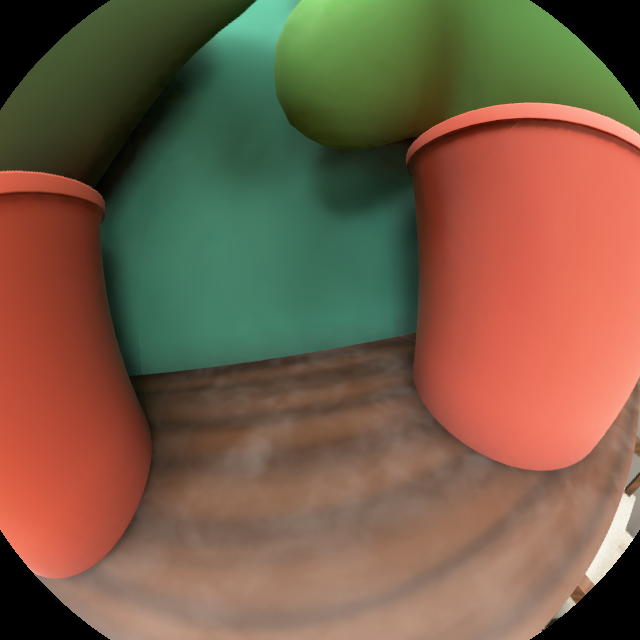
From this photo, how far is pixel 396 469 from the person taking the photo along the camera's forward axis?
11.7cm

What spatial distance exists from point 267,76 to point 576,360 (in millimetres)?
346

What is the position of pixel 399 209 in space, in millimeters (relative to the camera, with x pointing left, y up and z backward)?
(-93, 129, -238)

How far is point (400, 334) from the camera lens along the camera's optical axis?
0.974 feet

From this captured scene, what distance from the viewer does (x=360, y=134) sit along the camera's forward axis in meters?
0.13

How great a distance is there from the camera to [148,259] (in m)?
0.18

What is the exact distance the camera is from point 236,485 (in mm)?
109

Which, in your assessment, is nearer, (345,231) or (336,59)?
(336,59)

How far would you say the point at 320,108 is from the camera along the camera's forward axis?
10.4 cm

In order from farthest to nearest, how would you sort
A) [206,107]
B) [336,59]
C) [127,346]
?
[127,346] → [206,107] → [336,59]

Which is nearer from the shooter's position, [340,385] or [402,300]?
[340,385]

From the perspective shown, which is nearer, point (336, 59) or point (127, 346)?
point (336, 59)

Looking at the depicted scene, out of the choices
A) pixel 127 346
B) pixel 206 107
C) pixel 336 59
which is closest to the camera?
pixel 336 59

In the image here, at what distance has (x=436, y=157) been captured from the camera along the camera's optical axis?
0.10 meters

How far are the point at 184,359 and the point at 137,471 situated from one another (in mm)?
153

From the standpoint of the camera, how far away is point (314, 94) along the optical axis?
0.308 feet

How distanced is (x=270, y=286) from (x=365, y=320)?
119 millimetres

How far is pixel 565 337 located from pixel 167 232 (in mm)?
304

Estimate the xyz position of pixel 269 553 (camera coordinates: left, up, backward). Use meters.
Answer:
(0.025, -0.115, -0.069)

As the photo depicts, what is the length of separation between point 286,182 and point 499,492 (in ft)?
0.99

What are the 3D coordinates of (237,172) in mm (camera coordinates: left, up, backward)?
(80, 143, -182)

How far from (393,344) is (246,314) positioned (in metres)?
0.18

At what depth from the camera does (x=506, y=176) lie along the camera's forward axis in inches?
2.56
